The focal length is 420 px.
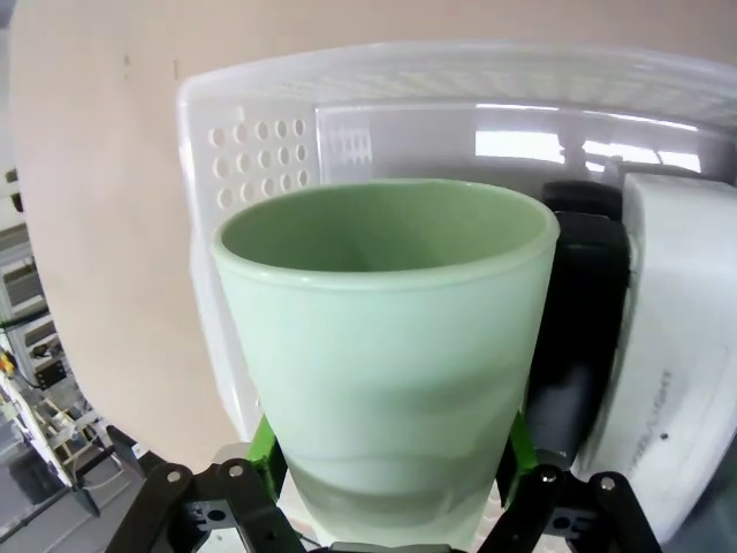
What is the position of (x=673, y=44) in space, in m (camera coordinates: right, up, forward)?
(0.110, 0.086, 0.099)

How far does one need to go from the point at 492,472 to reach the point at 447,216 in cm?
7.4

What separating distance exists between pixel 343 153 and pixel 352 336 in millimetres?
142

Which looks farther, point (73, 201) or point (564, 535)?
point (73, 201)

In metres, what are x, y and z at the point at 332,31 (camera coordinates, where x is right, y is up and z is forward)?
(-0.013, 0.116, 0.165)

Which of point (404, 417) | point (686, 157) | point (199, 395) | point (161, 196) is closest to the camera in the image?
point (404, 417)

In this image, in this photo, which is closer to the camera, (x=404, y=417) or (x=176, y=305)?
(x=404, y=417)

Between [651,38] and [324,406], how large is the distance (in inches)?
6.23

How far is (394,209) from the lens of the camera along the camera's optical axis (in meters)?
0.125

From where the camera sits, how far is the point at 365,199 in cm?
12.5

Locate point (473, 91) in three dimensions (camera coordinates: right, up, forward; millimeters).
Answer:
(41, 72, 139)

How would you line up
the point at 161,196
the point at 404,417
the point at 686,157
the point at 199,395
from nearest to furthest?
the point at 404,417 < the point at 686,157 < the point at 161,196 < the point at 199,395

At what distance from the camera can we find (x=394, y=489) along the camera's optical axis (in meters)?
0.091

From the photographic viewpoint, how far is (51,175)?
38.7cm

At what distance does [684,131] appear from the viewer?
11.1 cm

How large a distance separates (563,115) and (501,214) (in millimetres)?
64

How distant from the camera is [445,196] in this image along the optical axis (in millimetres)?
119

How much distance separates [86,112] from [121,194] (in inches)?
3.55

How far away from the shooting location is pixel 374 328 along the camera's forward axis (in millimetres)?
67

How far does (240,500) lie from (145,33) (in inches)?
11.30

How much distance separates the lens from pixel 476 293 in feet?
0.215

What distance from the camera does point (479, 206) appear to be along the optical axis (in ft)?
0.370

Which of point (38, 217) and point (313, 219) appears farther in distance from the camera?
point (38, 217)
